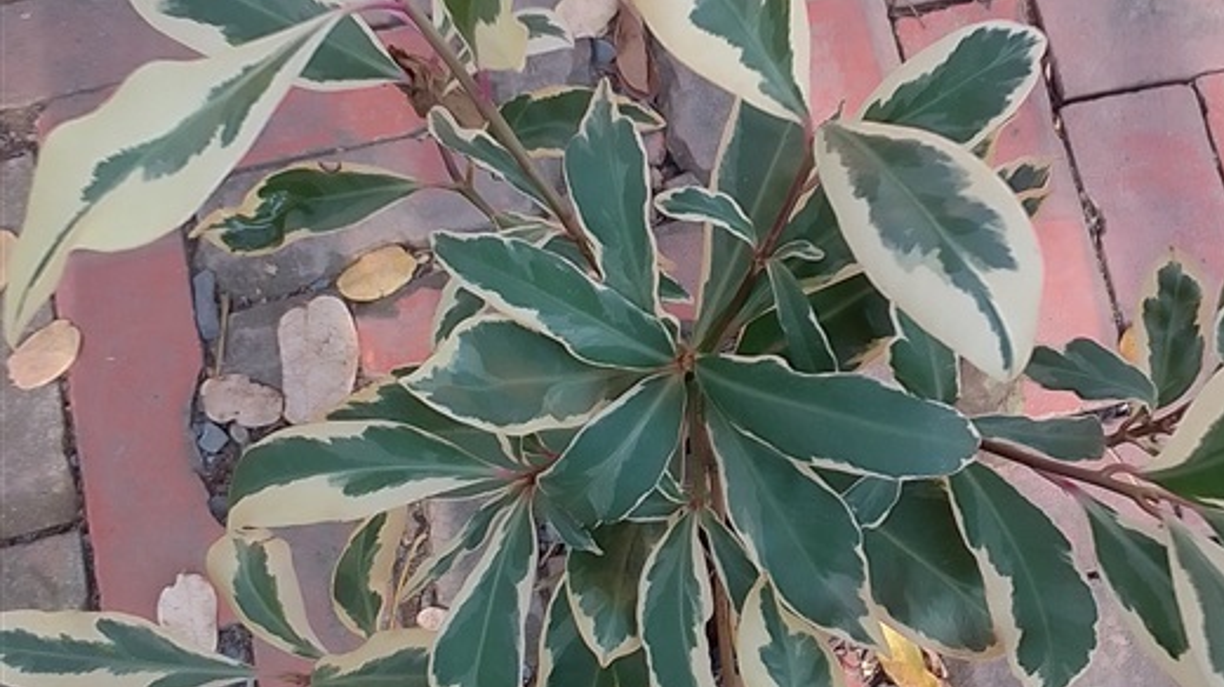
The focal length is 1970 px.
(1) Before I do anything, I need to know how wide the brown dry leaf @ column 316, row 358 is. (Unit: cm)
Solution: 3.4 cm
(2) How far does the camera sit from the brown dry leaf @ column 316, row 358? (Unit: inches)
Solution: 34.4 in
